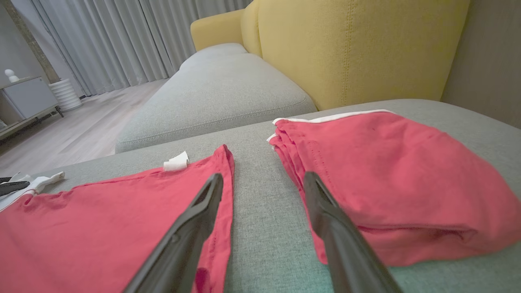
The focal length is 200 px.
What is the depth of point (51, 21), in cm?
257.7
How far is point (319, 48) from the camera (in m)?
0.497
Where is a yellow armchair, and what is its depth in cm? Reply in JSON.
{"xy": [346, 49], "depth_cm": 42.6}
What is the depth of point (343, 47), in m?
0.427
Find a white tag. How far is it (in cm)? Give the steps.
Location: (176, 162)
Endpoints: (164, 170), (188, 157)
Span in pixels = √((188 - 164)² + (170 - 157)²) = 27 px
Physical span ≈ 3.0 cm
Distance = focal length × physical span / span in pixels = 200 × 3.0 / 27 = 22.2 cm
